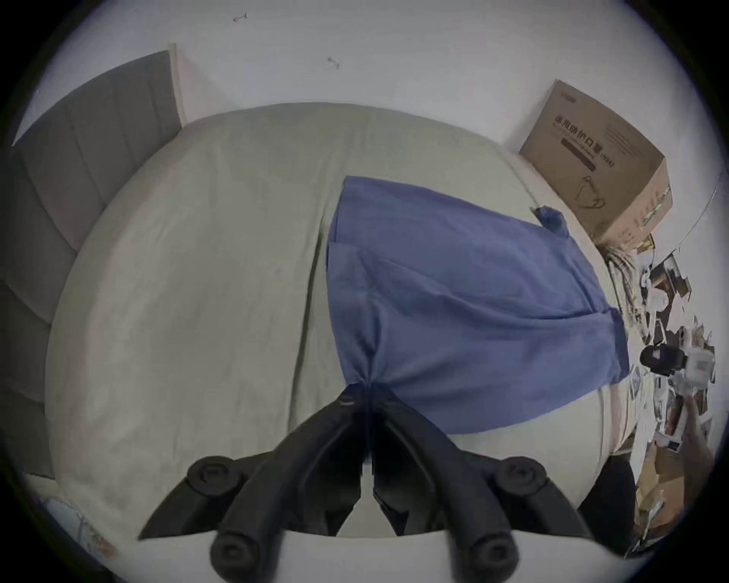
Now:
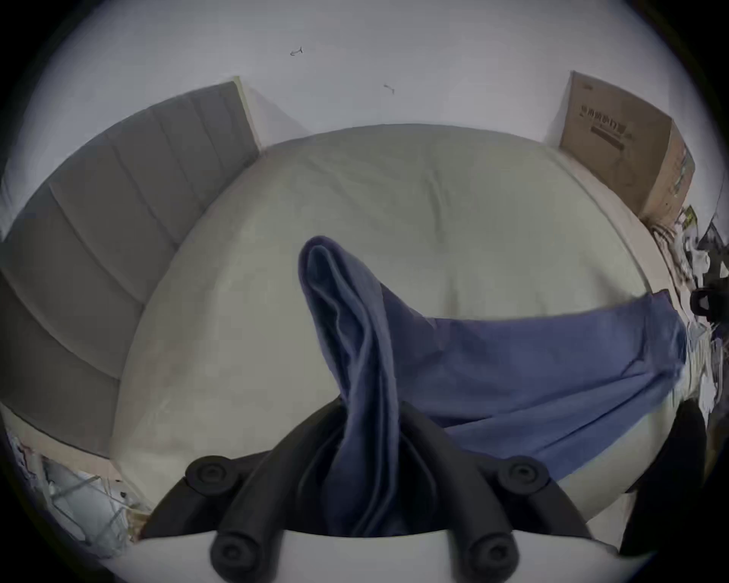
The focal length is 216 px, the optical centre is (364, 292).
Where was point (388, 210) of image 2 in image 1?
[250, 231]
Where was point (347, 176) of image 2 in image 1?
[232, 173]
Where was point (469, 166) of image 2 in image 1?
[390, 164]
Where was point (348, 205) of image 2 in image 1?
[211, 221]
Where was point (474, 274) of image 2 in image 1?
[323, 345]
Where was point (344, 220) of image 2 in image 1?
[198, 245]
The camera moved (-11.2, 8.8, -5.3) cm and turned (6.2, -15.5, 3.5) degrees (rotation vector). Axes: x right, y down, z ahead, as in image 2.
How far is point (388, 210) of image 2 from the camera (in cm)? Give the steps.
Match in image 1: (250, 231)
Lens distortion: too large to triangulate
Depth: about 32.1 cm
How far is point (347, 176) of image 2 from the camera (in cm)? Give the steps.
Match in image 1: (232, 173)
Lens distortion: too large to triangulate
Depth: about 41.3 cm
